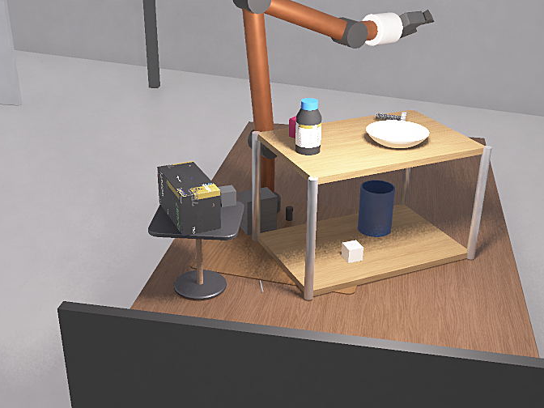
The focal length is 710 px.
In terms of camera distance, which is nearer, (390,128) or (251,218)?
(390,128)

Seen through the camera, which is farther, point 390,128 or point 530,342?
point 390,128

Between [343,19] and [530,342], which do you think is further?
[343,19]

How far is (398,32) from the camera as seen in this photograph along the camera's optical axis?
1.55m

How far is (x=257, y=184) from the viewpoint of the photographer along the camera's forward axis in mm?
1419

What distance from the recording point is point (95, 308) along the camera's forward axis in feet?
3.25

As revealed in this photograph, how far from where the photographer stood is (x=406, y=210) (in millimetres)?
1587

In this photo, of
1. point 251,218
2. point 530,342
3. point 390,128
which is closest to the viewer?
point 530,342

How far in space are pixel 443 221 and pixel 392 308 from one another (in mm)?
378

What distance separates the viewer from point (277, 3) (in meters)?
1.39

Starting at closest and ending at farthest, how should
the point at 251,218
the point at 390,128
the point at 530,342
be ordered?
the point at 530,342
the point at 390,128
the point at 251,218

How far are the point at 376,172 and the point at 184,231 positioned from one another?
0.35 metres

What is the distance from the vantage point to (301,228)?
4.926 feet

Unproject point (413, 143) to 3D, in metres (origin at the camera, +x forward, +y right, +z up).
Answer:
(1.284, 0.256, 0.109)

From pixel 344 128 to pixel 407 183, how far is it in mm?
262

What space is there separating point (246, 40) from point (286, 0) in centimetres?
11.3

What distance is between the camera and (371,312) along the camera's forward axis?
4.107ft

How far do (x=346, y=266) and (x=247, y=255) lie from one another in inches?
8.03

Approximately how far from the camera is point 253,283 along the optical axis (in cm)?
133.3

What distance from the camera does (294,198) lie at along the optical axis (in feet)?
5.48

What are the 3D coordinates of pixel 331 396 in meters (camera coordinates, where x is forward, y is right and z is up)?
(0.969, 0.082, -0.264)

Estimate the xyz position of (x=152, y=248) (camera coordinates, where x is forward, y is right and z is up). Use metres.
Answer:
(2.649, -0.450, -0.169)

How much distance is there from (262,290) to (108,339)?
379mm
